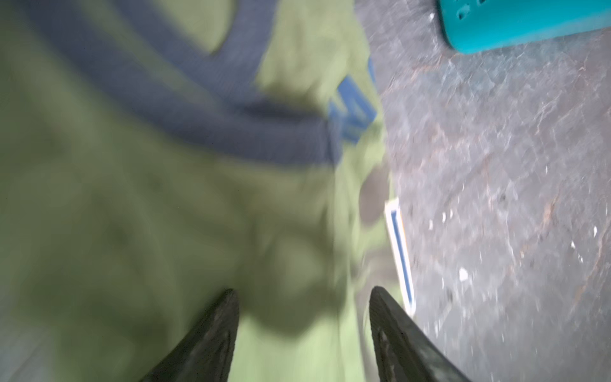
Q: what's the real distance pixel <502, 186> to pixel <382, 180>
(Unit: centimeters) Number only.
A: 12.2
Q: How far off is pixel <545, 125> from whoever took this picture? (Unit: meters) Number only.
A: 0.199
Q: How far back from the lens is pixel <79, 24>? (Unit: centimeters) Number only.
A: 7.7
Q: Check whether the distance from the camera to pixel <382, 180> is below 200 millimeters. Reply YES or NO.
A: YES
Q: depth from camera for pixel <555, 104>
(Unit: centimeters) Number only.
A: 20.4
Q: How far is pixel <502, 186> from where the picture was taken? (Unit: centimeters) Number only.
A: 17.7
